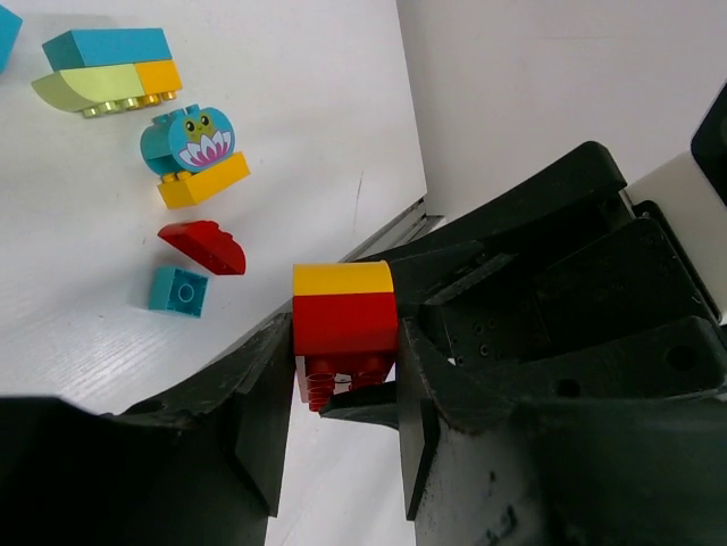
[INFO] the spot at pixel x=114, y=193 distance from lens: 29.4 centimeters
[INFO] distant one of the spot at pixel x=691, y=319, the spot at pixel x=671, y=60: the spot at pixel x=671, y=60
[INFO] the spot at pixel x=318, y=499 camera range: 49.6 centimeters
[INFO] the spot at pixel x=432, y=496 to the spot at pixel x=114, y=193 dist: 30.1 centimeters
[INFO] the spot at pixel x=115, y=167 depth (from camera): 29.5 centimeters
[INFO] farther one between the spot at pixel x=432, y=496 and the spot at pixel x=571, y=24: the spot at pixel x=571, y=24
